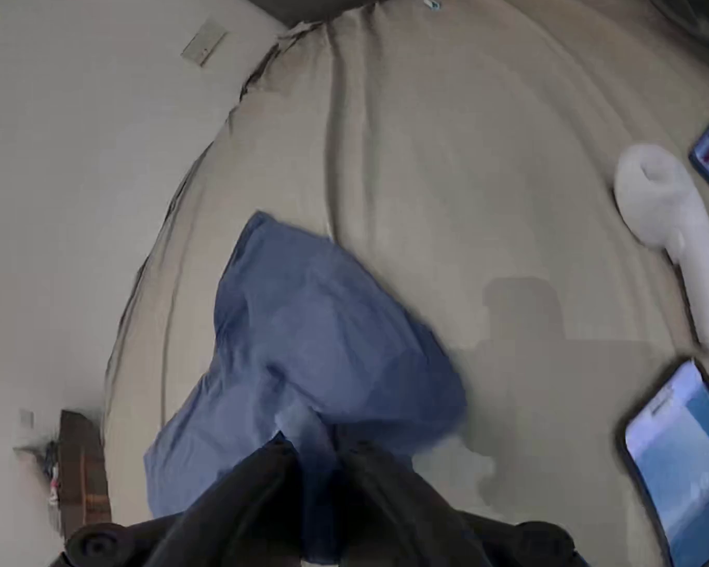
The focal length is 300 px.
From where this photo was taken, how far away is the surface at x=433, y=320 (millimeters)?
~241mm

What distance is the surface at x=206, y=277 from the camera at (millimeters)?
~542mm

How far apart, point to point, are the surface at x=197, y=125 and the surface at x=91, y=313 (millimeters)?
~944mm

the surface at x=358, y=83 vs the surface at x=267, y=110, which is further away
The surface at x=267, y=110

